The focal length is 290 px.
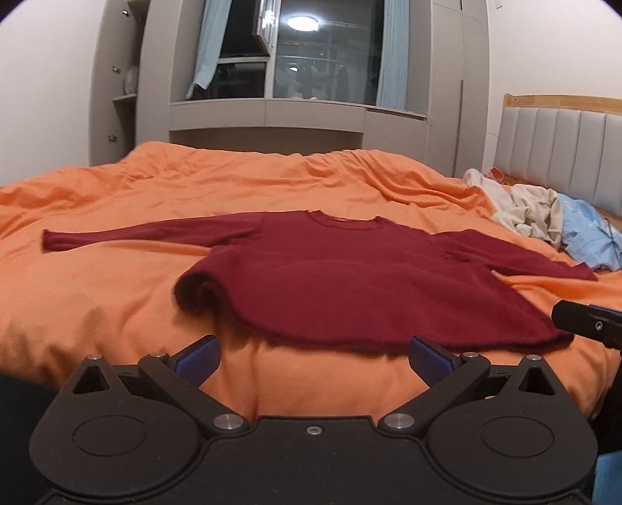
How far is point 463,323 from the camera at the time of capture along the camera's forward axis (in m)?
0.22

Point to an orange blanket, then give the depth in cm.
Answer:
(97, 296), 17.7 cm

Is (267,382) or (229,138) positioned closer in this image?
(267,382)

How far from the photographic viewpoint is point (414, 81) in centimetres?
185.2

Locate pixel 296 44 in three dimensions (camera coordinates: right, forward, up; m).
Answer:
(-0.171, 2.130, 2.103)

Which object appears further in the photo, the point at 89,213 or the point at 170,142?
the point at 170,142

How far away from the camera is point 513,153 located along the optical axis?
48.86 inches

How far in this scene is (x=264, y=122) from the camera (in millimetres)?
1694

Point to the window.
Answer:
(323, 50)

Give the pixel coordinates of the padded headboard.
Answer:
[560, 144]

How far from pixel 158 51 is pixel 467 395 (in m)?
2.30

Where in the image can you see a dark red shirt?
[349, 279]

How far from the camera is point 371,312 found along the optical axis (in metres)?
0.22

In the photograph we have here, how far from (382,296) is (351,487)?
22.3 centimetres

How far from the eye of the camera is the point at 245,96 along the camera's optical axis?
2223 millimetres

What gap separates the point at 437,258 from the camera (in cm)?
48.0

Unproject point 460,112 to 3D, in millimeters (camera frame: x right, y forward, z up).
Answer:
(1068, 1722, 1149)

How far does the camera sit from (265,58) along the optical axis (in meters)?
2.01

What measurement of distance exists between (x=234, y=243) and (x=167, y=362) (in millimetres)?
419

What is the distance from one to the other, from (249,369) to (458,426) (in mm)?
145

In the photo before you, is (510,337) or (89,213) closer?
(510,337)
